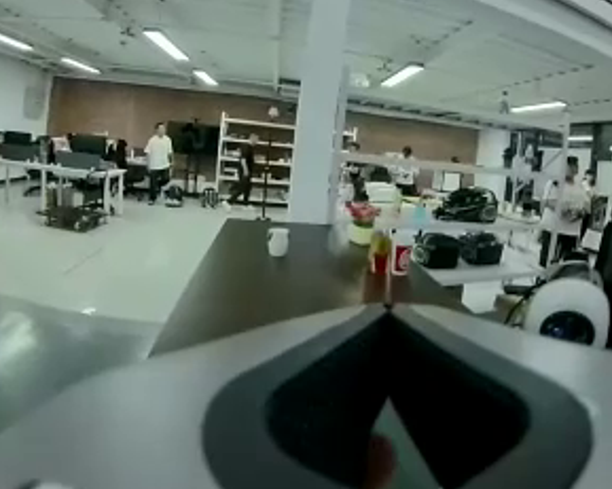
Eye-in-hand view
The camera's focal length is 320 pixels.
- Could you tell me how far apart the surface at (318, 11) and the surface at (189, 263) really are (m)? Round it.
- about 2.88 m
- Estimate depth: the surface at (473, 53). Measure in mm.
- about 2987 mm
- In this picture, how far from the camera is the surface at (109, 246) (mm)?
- about 3757 mm
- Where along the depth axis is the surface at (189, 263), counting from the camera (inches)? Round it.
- about 142 in
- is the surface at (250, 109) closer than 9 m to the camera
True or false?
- true
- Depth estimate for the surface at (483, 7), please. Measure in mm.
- about 1547 mm
